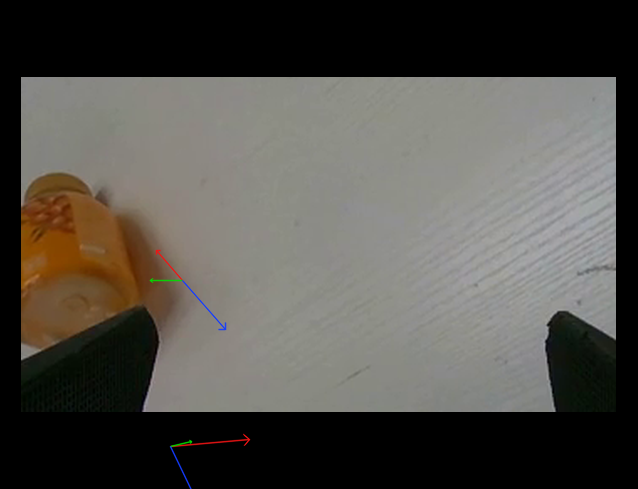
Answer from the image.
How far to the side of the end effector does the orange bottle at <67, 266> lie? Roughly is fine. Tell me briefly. 15 cm to the left, roughly.
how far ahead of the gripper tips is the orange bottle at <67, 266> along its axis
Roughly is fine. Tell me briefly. 12 cm ahead.
